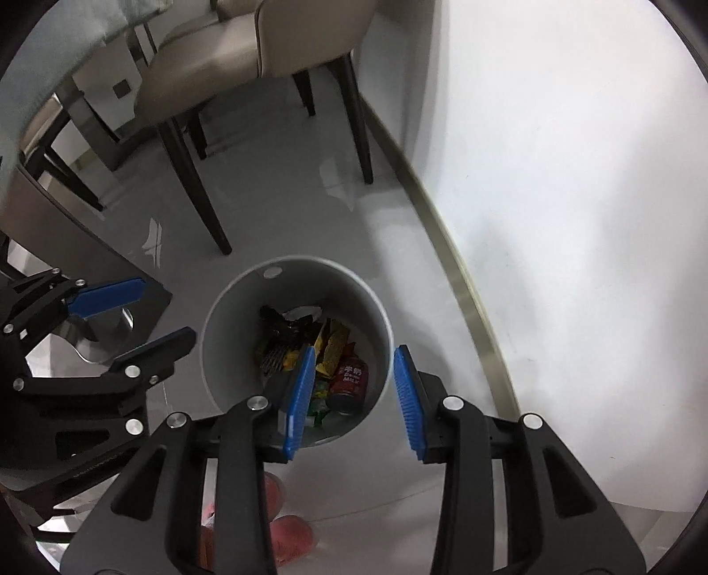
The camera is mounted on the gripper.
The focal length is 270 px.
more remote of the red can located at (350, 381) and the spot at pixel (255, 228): spot at pixel (255, 228)
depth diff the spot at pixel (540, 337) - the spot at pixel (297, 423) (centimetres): 27
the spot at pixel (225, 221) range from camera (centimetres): 67
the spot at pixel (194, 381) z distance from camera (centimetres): 51
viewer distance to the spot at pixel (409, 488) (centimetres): 44
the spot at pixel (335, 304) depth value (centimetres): 47
